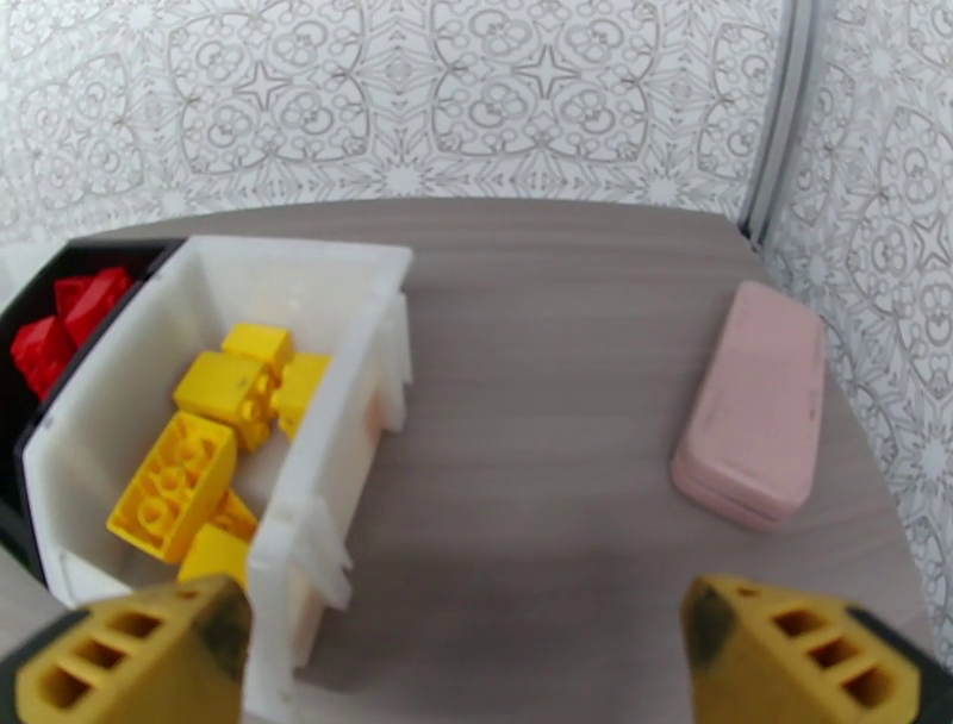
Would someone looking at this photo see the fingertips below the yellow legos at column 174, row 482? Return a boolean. true
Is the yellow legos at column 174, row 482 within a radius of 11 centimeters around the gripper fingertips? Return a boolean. false
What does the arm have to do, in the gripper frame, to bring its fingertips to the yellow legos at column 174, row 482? 12.3 centimeters left / 3.6 centimeters down / 7.4 centimeters forward
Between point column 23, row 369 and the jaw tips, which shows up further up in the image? point column 23, row 369
